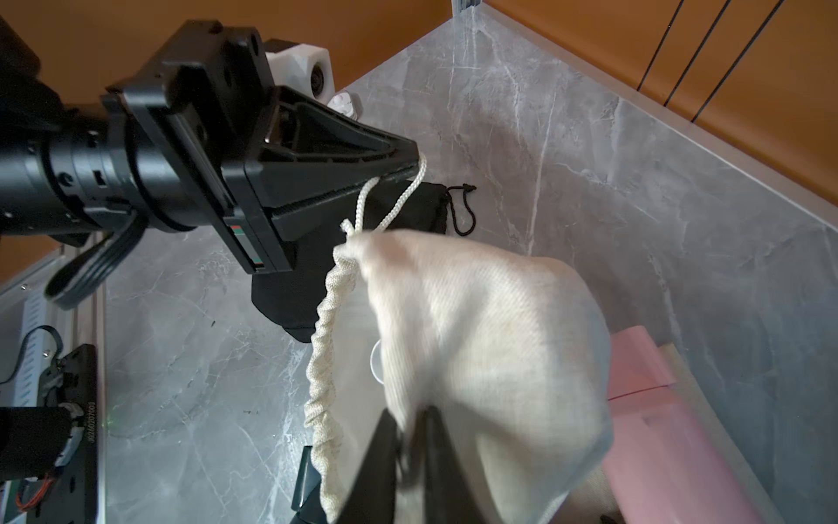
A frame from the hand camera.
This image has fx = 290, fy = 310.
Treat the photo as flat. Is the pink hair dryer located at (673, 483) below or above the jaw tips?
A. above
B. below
B
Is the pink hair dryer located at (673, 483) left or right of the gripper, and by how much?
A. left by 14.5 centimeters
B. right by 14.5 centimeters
B
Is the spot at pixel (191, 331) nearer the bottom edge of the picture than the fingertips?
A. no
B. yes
A
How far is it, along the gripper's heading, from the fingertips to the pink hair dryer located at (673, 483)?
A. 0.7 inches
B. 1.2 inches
B
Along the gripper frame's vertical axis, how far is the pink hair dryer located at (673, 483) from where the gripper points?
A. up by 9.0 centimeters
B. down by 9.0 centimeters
B
